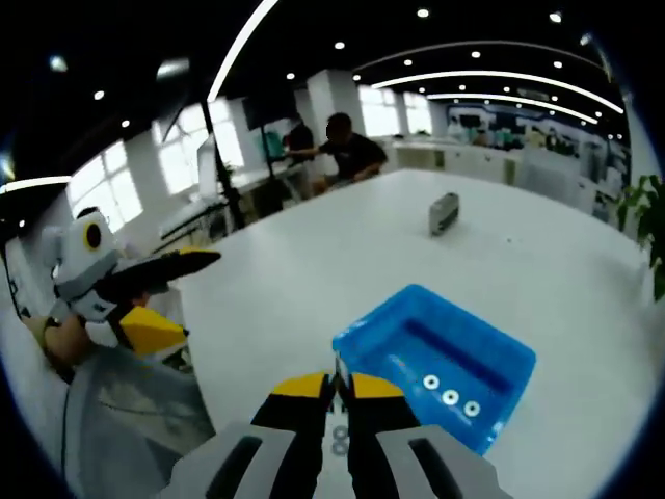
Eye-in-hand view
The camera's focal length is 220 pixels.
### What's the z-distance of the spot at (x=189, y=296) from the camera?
41cm.

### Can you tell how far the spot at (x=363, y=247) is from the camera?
45cm.

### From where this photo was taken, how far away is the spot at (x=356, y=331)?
21cm.

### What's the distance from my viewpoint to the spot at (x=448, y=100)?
439cm.

